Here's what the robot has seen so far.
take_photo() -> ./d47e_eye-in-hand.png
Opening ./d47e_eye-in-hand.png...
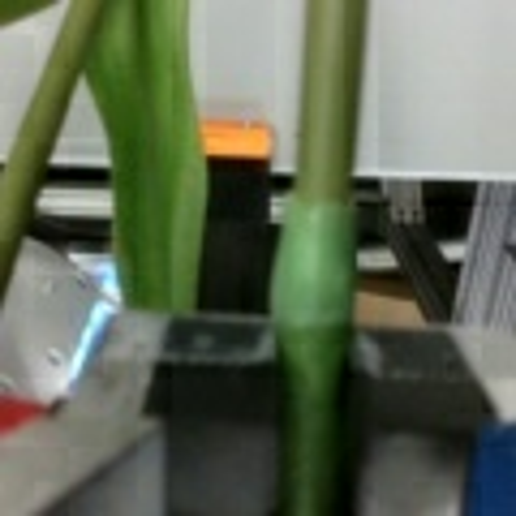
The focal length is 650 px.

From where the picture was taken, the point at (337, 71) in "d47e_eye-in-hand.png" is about 6.6 centimeters away.
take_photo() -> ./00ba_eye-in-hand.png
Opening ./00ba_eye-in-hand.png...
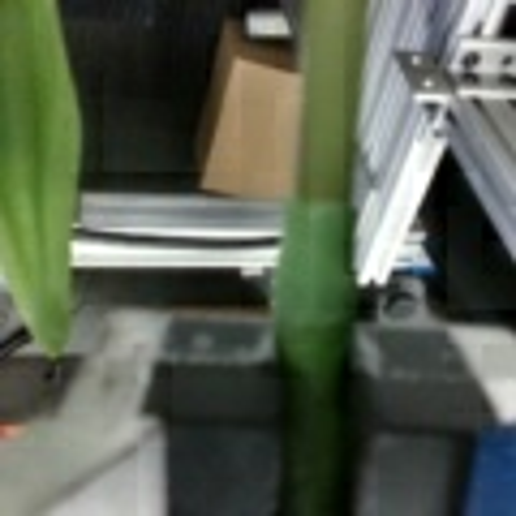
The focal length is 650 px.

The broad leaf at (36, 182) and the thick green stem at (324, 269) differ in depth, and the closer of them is the thick green stem.
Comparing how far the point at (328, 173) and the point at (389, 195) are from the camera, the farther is the point at (389, 195).
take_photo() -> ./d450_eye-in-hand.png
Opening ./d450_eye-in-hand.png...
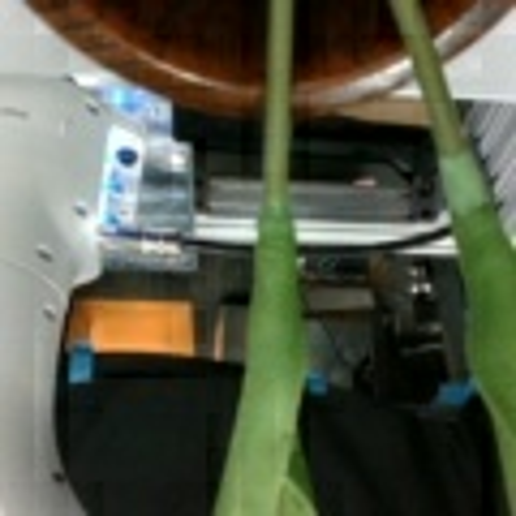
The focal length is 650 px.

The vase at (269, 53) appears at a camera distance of 11.8 centimeters.
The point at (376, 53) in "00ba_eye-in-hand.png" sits 49.8 centimeters from the camera.
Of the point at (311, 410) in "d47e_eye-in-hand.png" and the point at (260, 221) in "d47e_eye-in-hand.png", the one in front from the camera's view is the point at (311, 410) in "d47e_eye-in-hand.png".
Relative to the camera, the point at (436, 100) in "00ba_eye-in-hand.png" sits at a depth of 39.2 centimeters.
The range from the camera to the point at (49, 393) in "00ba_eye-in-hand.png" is 198.3 centimeters.
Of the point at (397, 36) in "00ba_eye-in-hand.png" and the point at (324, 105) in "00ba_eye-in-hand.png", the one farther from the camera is the point at (397, 36) in "00ba_eye-in-hand.png".
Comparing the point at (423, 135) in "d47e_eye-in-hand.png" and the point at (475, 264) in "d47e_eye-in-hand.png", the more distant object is the point at (475, 264) in "d47e_eye-in-hand.png".
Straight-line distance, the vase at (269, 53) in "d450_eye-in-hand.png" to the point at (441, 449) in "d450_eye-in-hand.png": 109.6 centimeters.
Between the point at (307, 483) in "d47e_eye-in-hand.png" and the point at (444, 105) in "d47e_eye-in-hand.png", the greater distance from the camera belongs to the point at (444, 105) in "d47e_eye-in-hand.png".
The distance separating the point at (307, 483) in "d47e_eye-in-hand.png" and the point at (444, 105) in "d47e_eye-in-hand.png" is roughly 29.3 centimeters.
